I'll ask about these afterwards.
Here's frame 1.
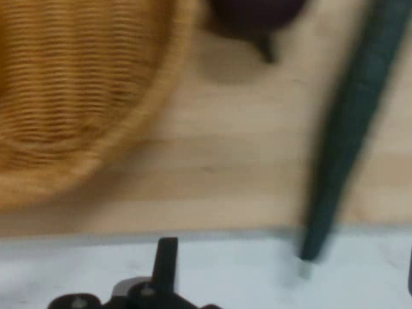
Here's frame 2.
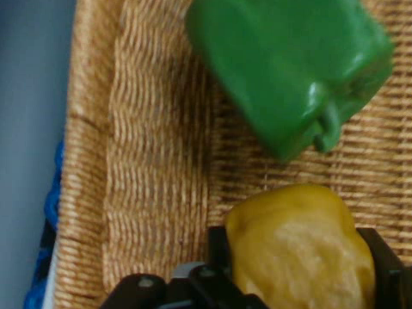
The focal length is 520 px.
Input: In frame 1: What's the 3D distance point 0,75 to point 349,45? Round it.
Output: Roughly 10 inches.
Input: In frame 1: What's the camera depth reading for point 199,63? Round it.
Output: Roughly 16 inches.
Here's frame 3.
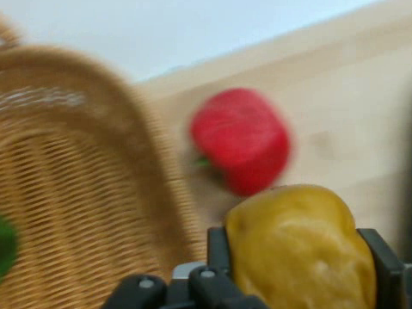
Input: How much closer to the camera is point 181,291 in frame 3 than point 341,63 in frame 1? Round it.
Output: 10 inches.
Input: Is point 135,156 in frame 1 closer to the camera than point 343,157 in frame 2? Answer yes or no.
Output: No.
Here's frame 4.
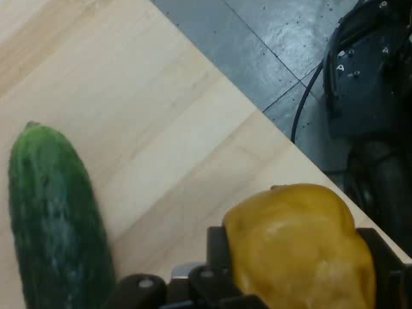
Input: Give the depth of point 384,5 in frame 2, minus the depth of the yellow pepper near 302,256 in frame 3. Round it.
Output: 4 inches.
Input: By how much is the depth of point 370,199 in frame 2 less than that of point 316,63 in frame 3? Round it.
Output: 8 inches.
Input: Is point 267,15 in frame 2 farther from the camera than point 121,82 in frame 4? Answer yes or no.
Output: No.
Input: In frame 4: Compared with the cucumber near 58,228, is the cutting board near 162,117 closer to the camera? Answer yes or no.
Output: No.
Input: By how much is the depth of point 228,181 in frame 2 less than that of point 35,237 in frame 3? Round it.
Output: 7 inches.
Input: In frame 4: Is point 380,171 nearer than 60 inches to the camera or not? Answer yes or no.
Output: Yes.
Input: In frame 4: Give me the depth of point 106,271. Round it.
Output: Roughly 9 inches.
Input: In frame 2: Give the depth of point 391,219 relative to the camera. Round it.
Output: Roughly 9 inches.
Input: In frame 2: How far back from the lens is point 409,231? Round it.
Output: Roughly 9 inches.
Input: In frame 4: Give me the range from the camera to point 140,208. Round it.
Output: Roughly 10 inches.
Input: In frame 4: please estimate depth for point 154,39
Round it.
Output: Roughly 11 inches.
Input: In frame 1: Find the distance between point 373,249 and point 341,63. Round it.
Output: Roughly 5 inches.
